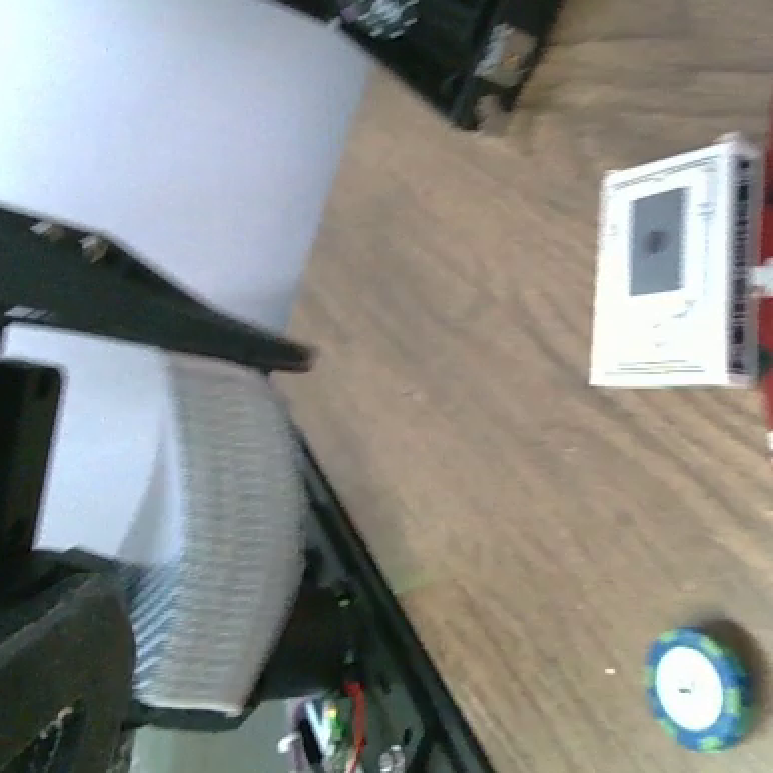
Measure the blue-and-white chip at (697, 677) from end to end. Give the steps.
Physical size ≈ 3.9 cm
Edges: (697, 631), (697, 749)
Size in the image = 749 − 631 = 118 px
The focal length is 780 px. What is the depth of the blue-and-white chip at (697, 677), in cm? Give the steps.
Distance = focal length × physical size / size in the image = 780 × 3.9 / 118 = 25.8 cm
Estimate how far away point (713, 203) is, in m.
0.286
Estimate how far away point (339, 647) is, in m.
0.459
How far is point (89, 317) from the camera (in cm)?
15.9
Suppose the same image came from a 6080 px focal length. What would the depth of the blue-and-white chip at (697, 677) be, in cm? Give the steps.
Distance = focal length × physical size / size in the image = 6080 × 3.9 / 118 = 200.9 cm
